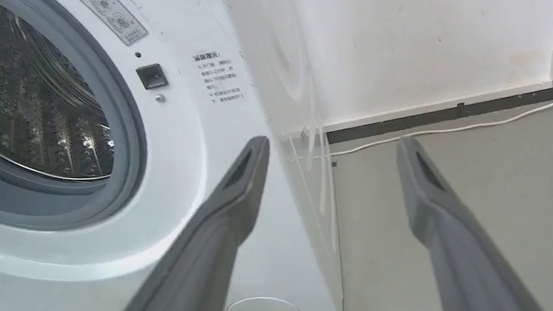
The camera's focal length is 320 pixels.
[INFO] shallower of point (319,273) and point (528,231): Point (319,273).
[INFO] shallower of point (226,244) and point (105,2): Point (226,244).
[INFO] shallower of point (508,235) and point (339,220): Point (508,235).
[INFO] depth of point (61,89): 51.3 centimeters.
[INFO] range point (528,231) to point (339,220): 38.1 centimeters.
